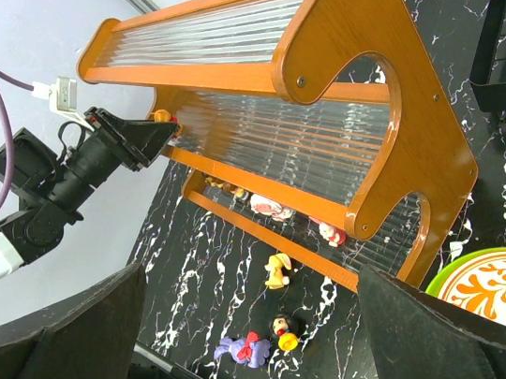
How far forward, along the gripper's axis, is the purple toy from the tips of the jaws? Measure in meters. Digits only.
0.102
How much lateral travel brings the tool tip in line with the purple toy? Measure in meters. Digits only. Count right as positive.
-0.005
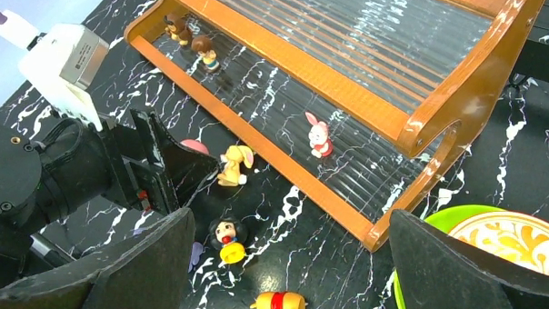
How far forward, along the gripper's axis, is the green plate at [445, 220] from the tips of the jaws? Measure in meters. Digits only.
0.100
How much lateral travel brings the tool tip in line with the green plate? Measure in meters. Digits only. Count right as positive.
0.146
